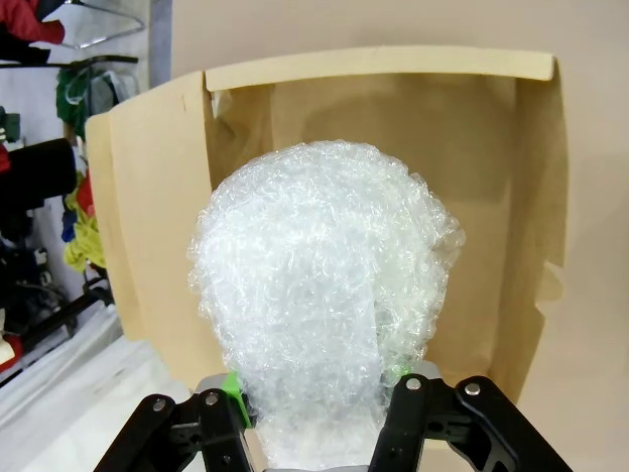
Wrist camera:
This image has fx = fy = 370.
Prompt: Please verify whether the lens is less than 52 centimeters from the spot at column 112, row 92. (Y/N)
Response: N

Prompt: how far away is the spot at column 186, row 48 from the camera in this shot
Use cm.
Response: That's 27.1 centimeters.

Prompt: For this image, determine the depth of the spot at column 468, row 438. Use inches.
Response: I'd estimate 3.6 inches.

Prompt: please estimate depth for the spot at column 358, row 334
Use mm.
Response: The depth is 107 millimeters.

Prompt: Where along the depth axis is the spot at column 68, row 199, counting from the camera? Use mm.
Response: Approximately 1306 millimeters.

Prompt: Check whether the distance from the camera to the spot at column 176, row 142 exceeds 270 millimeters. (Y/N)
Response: N

